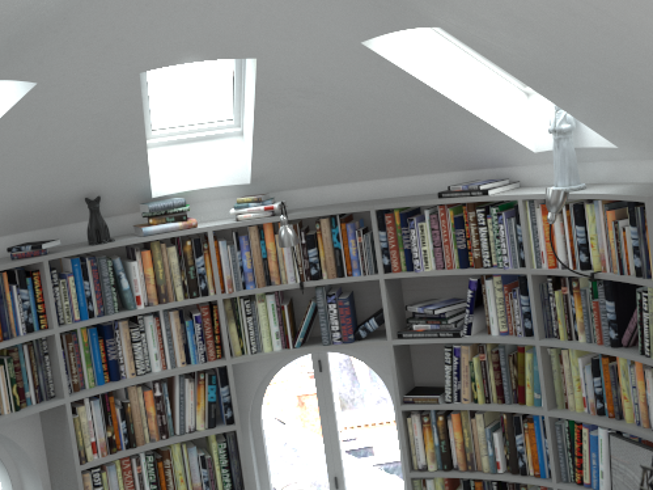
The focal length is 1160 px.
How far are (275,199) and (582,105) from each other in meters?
2.27

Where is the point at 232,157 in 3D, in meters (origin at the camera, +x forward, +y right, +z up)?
(6.76, -0.55, 0.51)

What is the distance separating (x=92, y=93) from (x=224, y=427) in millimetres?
2169

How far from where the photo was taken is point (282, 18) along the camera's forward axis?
17.6 ft

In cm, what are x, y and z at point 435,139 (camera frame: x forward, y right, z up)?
(627, 59, 57)

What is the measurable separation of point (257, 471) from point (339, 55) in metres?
2.85

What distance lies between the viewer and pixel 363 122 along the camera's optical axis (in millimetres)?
6200

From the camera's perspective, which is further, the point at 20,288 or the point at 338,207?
the point at 338,207

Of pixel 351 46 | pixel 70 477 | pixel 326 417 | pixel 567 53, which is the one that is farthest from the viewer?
pixel 326 417

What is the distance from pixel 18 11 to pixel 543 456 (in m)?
3.73

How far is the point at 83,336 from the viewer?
252 inches

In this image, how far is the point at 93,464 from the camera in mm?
6387

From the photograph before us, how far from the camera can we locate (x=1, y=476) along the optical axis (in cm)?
1598

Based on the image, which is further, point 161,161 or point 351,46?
point 161,161

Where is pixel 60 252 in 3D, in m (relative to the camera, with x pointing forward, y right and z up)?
(6.27, -1.42, -0.04)

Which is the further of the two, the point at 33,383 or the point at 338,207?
the point at 338,207

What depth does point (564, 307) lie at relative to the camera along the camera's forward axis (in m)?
5.96

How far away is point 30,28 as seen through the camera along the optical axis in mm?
4566

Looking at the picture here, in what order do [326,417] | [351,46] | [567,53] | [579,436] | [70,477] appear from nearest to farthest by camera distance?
[567,53]
[351,46]
[579,436]
[70,477]
[326,417]

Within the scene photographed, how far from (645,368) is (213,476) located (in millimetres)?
2592

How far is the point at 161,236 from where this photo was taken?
21.3ft

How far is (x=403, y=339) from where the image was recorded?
6.55m

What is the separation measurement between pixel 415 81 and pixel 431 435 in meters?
2.10
